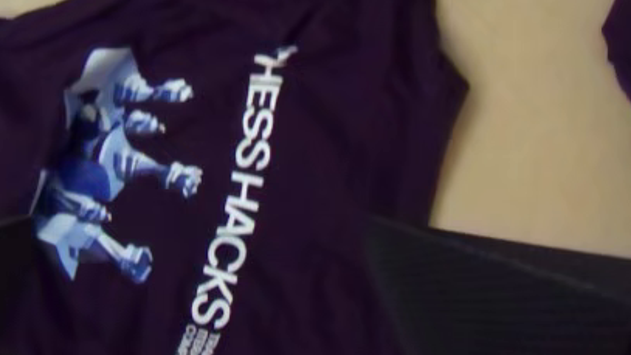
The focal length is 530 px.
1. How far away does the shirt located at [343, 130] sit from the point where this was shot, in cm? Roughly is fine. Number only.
37
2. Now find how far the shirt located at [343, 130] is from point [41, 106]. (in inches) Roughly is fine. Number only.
12
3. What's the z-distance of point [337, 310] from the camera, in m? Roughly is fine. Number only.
0.34
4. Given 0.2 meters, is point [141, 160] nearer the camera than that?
no
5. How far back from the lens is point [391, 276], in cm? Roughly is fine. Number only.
11
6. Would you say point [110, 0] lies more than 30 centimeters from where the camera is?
yes
